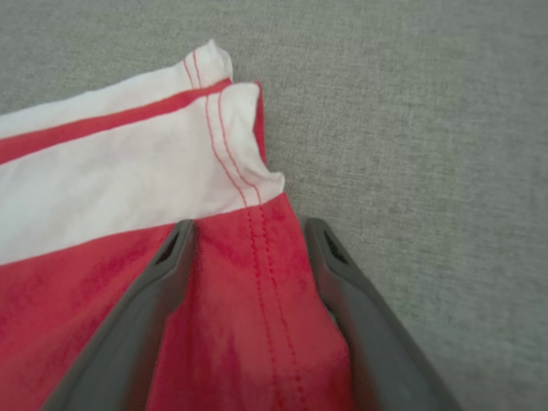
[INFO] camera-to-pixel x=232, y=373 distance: 3.1 inches
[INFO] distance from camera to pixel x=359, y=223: 3.9 inches
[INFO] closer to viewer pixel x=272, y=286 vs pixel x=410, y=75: pixel x=272, y=286
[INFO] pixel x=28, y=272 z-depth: 3.5 inches
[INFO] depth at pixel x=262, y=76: 4.6 inches
